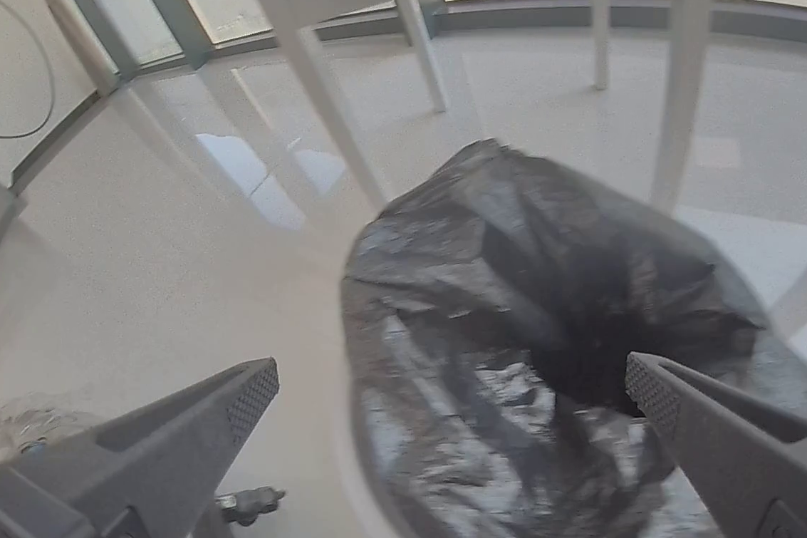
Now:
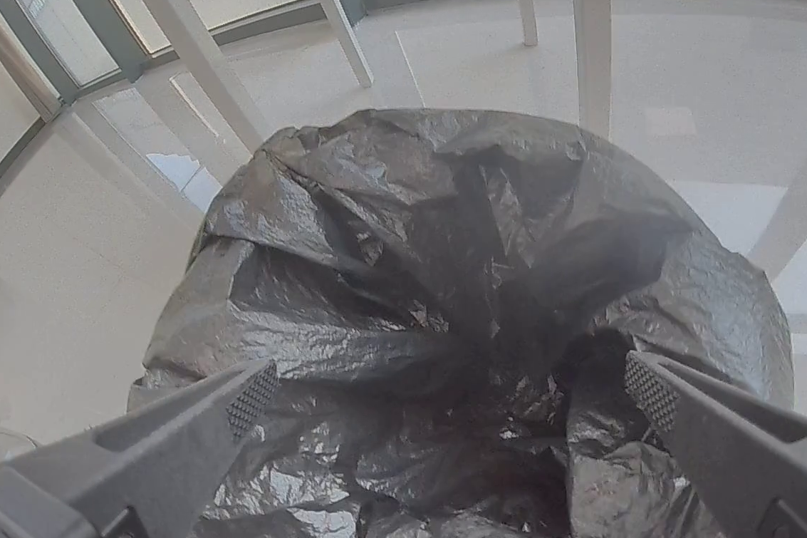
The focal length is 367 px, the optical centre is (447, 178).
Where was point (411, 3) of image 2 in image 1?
[482, 27]
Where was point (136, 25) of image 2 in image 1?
[202, 15]
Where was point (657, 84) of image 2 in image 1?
[716, 142]
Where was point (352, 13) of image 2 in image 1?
[429, 34]
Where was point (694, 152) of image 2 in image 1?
[744, 213]
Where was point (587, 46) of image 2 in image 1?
[671, 128]
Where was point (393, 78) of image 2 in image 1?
[466, 106]
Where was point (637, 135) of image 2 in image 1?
[695, 192]
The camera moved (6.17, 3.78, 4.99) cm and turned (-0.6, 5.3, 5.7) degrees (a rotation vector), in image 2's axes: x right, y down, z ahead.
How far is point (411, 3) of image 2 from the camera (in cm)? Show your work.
Same point in image 1: (482, 27)
Lens distortion: too large to triangulate
Depth by eye ≈ 95.1 cm
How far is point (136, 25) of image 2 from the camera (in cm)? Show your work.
Same point in image 1: (202, 15)
Lens distortion: too large to triangulate
Depth by eye ≈ 137.0 cm
